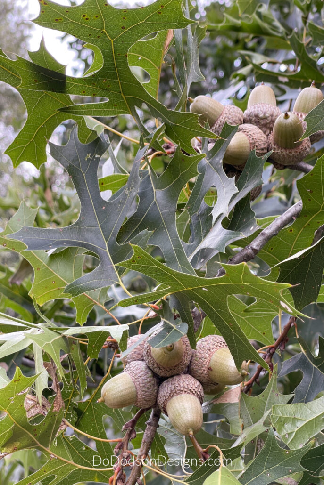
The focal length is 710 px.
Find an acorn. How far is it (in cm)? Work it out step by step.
Pixel: (182, 403)
Edge pixels: (174, 375), (191, 434)
Span in the image = sqrt((191 - 174)**2 + (434 - 375)**2) = 61 px
Physical span ~ 2.4 cm
Depth = focal length * physical span / span in the image = 710 * 2.4 / 61 = 27.9 cm
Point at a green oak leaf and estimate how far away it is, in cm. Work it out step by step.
Pixel: (210, 296)
Edge pixels: (120, 263), (294, 312)
Span in the image = sqrt((294 - 120)**2 + (312 - 263)**2) = 181 px
Physical span ~ 6.8 cm
Depth = focal length * physical span / span in the image = 710 * 6.8 / 181 = 26.7 cm
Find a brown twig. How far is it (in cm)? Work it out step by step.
Pixel: (270, 353)
Edge pixels: (245, 392), (294, 317)
Span in the image = sqrt((294 - 245)**2 + (392 - 317)**2) = 90 px
Physical span ~ 4.0 cm
Depth = focal length * physical span / span in the image = 710 * 4.0 / 90 = 31.6 cm
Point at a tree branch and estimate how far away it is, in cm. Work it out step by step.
Pixel: (264, 237)
Edge pixels: (218, 276), (302, 204)
Span in the image = sqrt((302 - 218)**2 + (276 - 204)**2) = 111 px
Physical span ~ 4.8 cm
Depth = focal length * physical span / span in the image = 710 * 4.8 / 111 = 30.7 cm
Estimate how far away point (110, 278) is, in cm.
30.3
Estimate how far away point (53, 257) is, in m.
0.341
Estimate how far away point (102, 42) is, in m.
0.291
